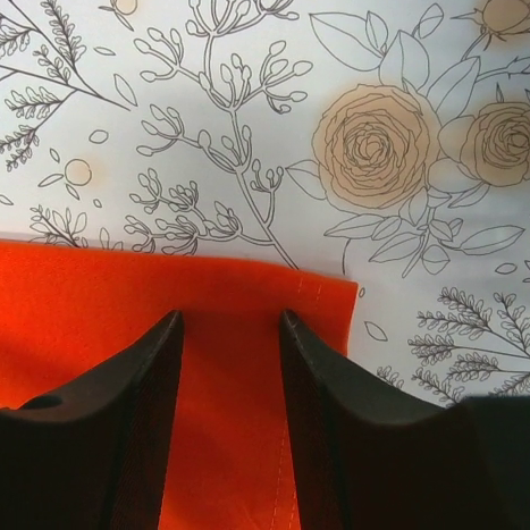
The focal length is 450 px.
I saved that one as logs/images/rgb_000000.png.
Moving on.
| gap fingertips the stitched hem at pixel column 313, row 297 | 2.9 cm |
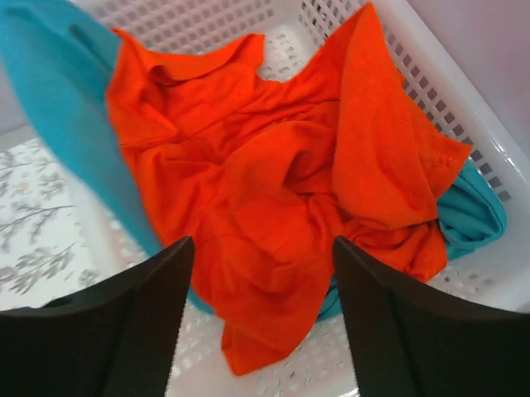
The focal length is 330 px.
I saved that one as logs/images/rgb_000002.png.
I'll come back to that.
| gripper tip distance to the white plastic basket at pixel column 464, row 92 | 17.4 cm |
